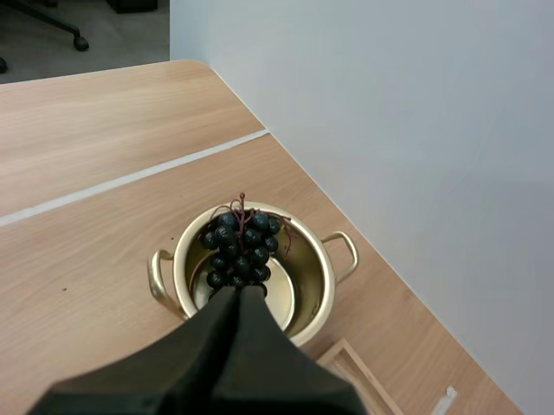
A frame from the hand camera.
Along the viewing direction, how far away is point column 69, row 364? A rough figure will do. 30 cm
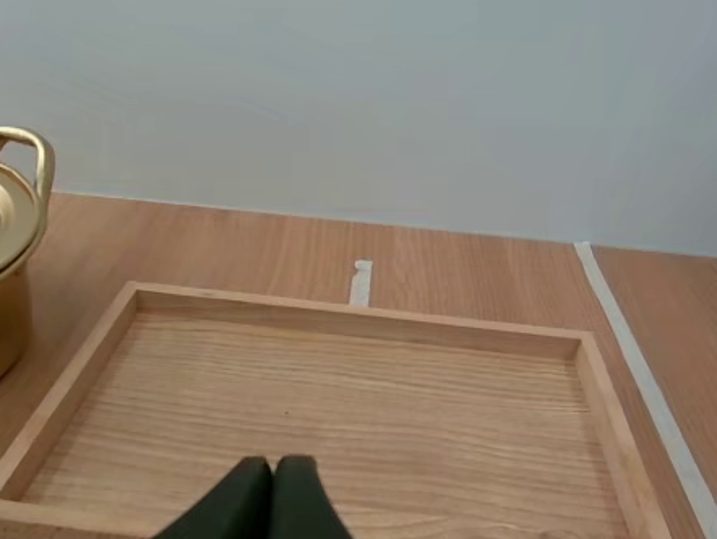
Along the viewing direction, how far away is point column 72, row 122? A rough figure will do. 46 cm
